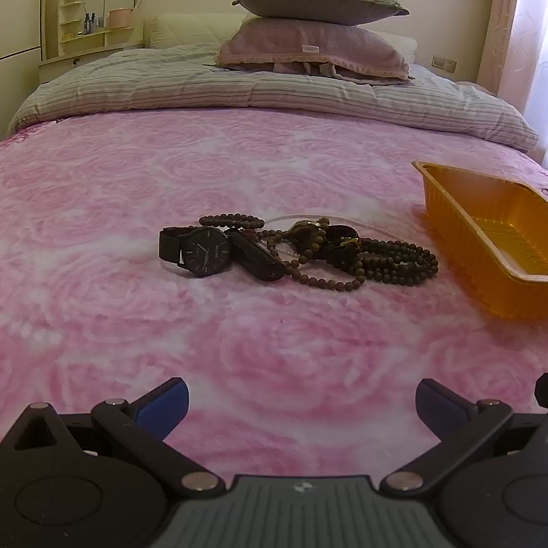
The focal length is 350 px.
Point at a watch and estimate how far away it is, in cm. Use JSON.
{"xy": [200, 250], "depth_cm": 27.5}
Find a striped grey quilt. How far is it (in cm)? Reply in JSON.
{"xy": [177, 76], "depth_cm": 64.7}
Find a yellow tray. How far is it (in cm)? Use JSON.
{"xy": [528, 262], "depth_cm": 37.5}
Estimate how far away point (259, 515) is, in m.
0.051
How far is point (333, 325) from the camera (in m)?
0.251
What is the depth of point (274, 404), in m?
0.193
